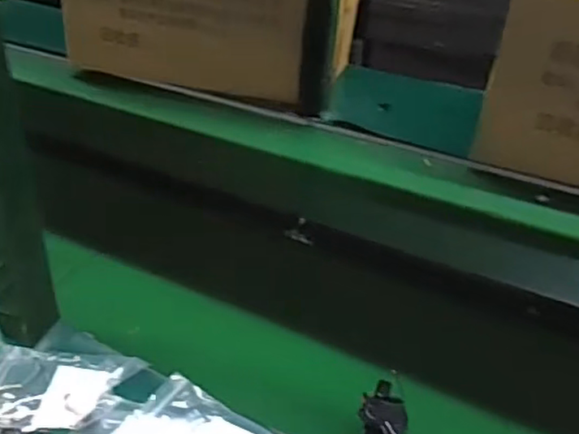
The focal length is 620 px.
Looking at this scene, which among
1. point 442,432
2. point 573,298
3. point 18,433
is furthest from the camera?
point 573,298

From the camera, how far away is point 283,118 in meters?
1.164

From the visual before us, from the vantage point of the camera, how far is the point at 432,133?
1134 mm

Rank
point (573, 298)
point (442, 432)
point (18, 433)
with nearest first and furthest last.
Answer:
point (18, 433), point (442, 432), point (573, 298)

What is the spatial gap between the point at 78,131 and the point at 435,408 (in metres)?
0.865

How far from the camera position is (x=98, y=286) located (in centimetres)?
72.1

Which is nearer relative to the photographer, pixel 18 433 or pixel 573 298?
pixel 18 433

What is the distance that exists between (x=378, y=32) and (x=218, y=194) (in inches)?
31.73

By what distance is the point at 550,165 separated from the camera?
0.965 metres

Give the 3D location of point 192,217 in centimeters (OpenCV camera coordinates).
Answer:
(-13.0, 0.1, 81.7)

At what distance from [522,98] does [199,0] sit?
1.890 feet

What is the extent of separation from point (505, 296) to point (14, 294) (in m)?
0.526

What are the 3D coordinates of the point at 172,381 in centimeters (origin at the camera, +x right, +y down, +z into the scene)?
(-10.9, 15.2, 55.4)

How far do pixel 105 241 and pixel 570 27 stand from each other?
70.0 cm

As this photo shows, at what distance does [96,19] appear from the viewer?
1.174 metres

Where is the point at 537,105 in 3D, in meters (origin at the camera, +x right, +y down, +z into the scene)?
(0.360, -0.161, 0.950)

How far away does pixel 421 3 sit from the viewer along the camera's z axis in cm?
139.5

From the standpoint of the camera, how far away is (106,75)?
1.237 m

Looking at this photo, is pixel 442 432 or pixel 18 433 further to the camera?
pixel 442 432

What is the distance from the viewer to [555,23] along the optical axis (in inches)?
35.88

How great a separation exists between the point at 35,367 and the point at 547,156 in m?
0.779

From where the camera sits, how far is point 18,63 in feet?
3.817

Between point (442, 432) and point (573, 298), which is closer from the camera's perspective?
point (442, 432)
